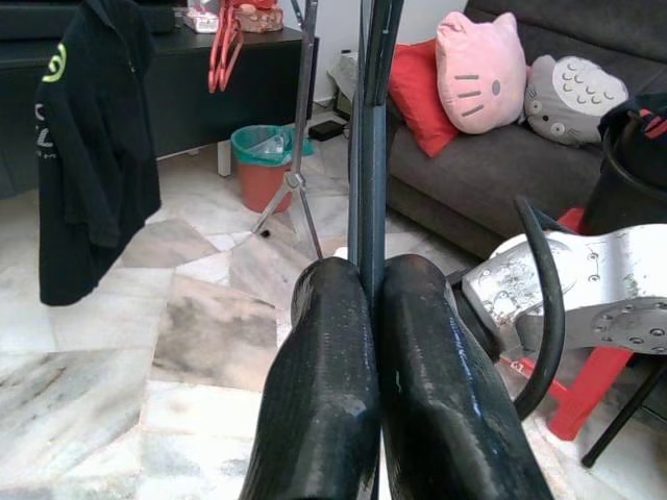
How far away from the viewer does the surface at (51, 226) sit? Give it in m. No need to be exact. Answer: around 0.79 m
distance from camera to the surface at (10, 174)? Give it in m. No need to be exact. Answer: around 1.11 m
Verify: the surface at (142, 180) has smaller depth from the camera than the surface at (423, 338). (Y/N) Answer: N
